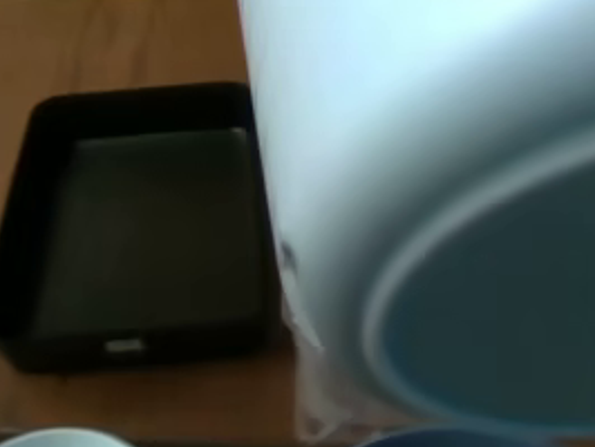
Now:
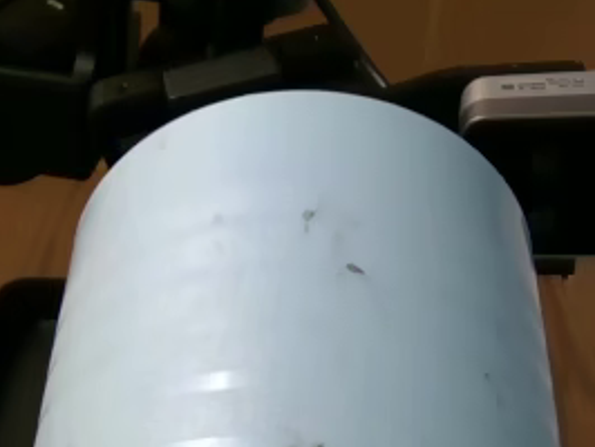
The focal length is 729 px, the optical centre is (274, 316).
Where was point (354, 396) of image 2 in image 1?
out of view
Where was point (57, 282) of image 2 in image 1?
[89, 97]
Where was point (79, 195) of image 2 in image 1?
[97, 16]
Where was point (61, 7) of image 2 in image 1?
out of view
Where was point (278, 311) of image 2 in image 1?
out of view
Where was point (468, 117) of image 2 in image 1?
moved
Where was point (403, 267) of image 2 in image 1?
out of view
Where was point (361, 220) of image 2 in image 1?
out of view
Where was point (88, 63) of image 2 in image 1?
out of view
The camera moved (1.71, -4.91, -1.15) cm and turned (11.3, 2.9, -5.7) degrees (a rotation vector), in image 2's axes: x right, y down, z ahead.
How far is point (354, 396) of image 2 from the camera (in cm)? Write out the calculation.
Match in image 1: out of view, so can't triangulate
Estimated depth ≈ 7.6 cm
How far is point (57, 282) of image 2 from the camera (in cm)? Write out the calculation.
Match in image 1: (89, 97)
Lens distortion: small
Without the rotation = (89, 97) rotated by (-11.3, -2.9, 5.7) degrees = (73, 226)
Shift in y = 226 − 282 = -56 px
Pixels from centre = 226 − 316 = -90 px
Depth = (focal length × move down − pixels from centre × move ahead) / shift = (729 × (-4.91) − (-90) × (-1.15)) / (-56) = (-3579.39 − 103.5) / (-56) = -3682.89 / (-56) = 65.8 cm
